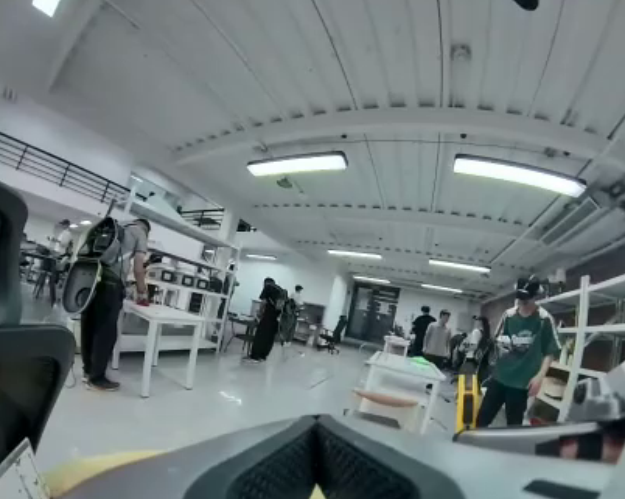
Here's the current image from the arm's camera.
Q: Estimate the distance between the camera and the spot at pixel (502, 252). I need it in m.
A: Approx. 3.68 meters
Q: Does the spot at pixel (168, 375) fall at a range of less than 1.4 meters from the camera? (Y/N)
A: N
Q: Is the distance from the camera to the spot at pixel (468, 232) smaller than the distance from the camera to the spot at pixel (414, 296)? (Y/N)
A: Y
